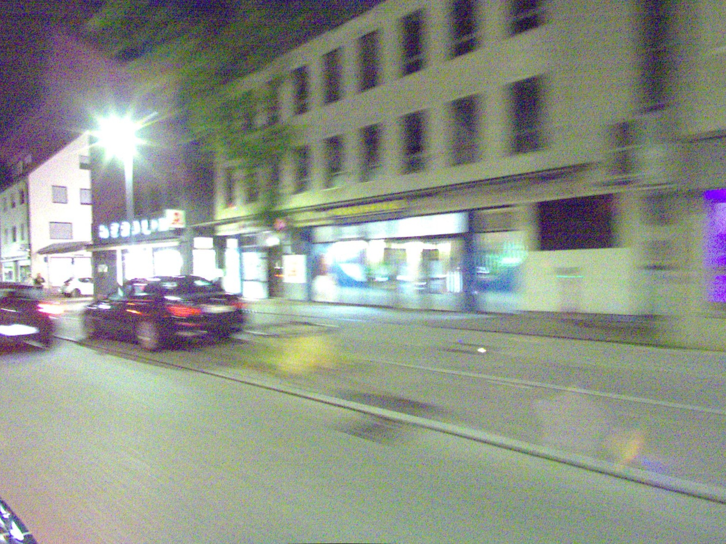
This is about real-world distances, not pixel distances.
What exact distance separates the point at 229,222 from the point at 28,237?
88.3 ft

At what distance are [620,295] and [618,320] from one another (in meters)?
0.55

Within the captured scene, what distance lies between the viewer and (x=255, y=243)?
77.0 feet

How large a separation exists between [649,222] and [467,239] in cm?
433

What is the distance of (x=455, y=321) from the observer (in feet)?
38.8

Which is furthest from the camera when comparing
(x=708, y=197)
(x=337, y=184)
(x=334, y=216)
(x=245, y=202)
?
(x=245, y=202)

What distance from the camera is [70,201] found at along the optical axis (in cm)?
3682

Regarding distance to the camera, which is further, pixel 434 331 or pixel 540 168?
pixel 540 168

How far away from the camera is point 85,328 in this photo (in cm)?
1033

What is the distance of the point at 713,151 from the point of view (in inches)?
272

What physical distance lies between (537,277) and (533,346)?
4.03 meters

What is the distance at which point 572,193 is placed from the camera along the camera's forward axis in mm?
11019

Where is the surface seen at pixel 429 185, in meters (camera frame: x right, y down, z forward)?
(1.97, -2.52, 13.64)

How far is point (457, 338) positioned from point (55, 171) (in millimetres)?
39249

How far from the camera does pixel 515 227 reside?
1231 cm

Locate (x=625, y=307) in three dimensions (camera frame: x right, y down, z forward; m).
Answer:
(5.85, 0.78, 10.38)

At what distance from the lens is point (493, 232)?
12.7 metres

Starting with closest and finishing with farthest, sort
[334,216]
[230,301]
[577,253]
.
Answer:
[230,301], [577,253], [334,216]

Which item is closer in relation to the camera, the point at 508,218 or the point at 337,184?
the point at 508,218

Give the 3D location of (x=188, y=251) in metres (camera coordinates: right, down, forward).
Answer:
(-8.14, -0.91, 20.68)

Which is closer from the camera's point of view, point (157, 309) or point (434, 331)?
point (157, 309)

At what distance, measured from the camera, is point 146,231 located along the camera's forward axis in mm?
23002

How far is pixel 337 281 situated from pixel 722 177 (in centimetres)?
1178
